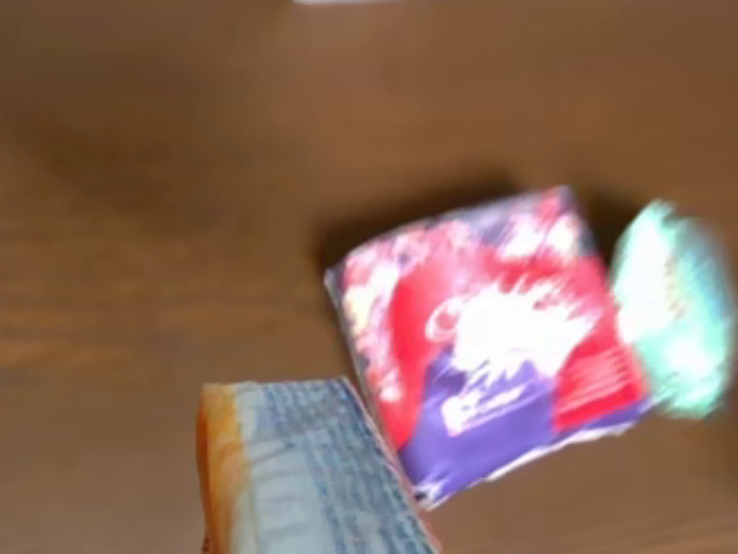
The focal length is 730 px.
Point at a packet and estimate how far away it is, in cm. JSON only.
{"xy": [498, 372], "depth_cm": 33.6}
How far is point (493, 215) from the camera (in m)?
0.35
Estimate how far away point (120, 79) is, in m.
0.37
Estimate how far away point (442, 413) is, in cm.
33.0
